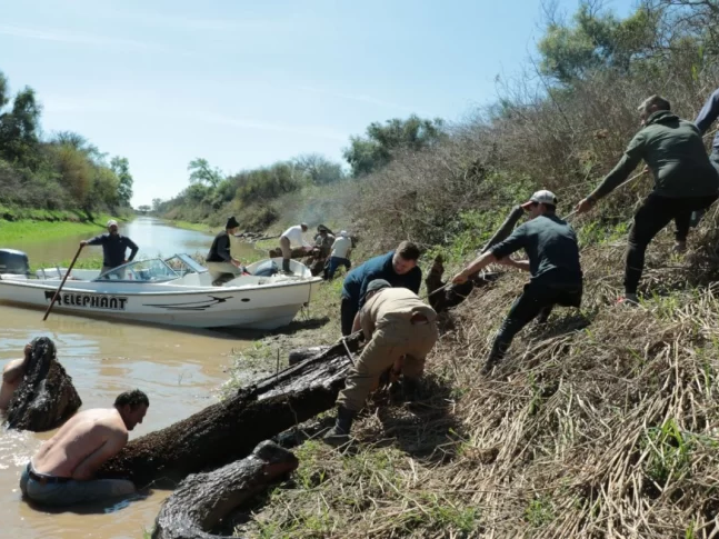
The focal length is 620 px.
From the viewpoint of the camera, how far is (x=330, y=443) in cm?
512

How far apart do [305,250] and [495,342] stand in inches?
474

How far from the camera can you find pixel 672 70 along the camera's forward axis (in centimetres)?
913

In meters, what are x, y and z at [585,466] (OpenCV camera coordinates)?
(1.36, 1.19, 3.72)

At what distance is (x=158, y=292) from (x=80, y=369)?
3.01 metres

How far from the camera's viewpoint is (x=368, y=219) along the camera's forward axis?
1834cm

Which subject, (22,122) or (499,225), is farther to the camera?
(22,122)

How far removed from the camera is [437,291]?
22.8 feet

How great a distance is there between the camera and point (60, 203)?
161 feet

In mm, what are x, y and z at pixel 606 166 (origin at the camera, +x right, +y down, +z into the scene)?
(3605, -1510, 8999)

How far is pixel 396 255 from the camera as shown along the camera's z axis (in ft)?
19.0

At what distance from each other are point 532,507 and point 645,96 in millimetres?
7385

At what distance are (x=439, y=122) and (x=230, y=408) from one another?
22.9m

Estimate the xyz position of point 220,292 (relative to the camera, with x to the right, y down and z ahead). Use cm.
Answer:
(-248, 42, 1118)

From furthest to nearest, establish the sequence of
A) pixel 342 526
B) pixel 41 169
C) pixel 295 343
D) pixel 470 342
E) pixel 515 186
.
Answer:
pixel 41 169
pixel 515 186
pixel 295 343
pixel 470 342
pixel 342 526

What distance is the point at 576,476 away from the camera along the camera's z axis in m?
3.71

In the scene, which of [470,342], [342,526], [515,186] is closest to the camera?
[342,526]

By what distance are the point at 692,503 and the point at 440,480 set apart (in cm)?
160

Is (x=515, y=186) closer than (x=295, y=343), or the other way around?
(x=295, y=343)

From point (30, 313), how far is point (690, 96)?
12.3m

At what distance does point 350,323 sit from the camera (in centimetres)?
669

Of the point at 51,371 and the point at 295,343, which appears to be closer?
the point at 51,371

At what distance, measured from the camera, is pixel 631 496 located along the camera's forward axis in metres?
3.43
